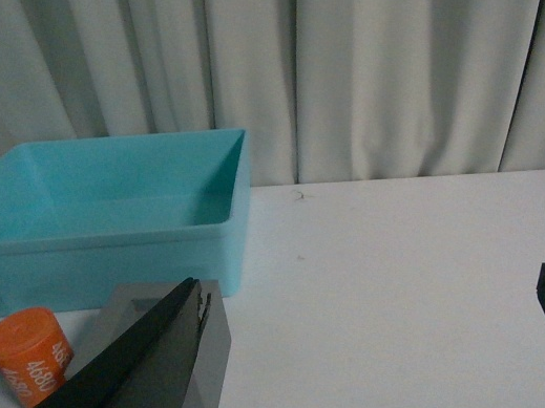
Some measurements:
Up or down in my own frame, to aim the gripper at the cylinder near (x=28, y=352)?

Shift down.

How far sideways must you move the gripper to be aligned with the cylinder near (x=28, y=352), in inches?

Approximately 9.0 inches left.

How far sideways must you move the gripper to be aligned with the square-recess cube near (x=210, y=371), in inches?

Approximately 3.8 inches left.

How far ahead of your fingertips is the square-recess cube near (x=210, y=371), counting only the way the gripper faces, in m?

Looks like 0.141 metres.

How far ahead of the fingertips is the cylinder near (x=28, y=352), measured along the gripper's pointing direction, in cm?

Estimated 13.2 centimetres.

